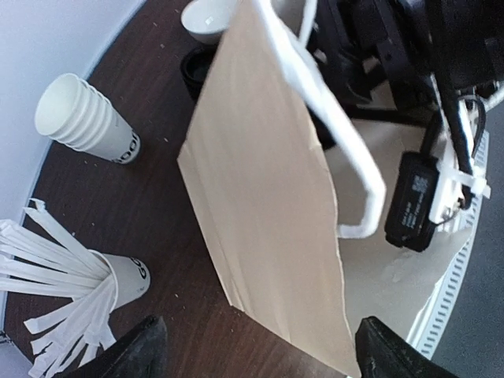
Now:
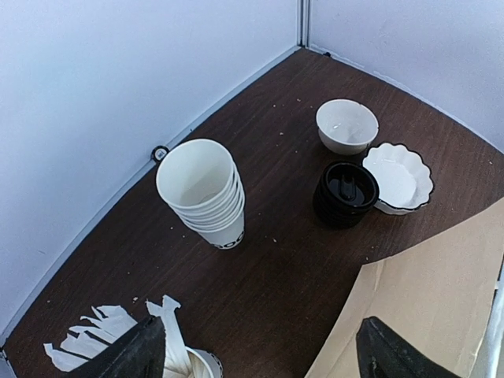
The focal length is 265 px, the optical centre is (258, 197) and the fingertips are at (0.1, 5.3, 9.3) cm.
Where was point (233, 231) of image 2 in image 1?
[118, 141]
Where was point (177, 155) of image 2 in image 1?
[49, 98]
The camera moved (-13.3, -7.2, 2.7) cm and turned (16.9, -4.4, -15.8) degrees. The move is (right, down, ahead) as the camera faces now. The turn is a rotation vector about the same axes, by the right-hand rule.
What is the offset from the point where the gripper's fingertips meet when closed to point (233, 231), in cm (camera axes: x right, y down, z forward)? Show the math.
Same point in image 1: (118, 141)
Lens distortion: too large to triangulate
Estimated depth ≈ 35.7 cm
Right of the camera = (x - centre x) · depth / focal length = (233 - 258) · 35.7 / 265 = -3.4 cm
Down from the camera = (y - centre y) · depth / focal length = (231 - 197) · 35.7 / 265 = 4.6 cm
From the fingertips = (right, down, depth) - fingertips = (-3.4, 4.6, 35.7) - (0.1, 5.3, 9.3) = (-3.5, -0.7, 26.4) cm
Between the fingers? no
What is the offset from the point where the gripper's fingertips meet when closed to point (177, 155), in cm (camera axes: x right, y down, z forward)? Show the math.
Same point in image 1: (49, 98)
Lens distortion: too large to triangulate
Estimated depth ≈ 29.6 cm
Right of the camera ≈ -9.4 cm
Down from the camera ≈ -4.8 cm
From the fingertips = (right, down, depth) - fingertips = (-9.4, -4.8, 29.6) - (0.1, 5.3, 9.3) = (-9.5, -10.1, 20.3) cm
Between the fingers? no
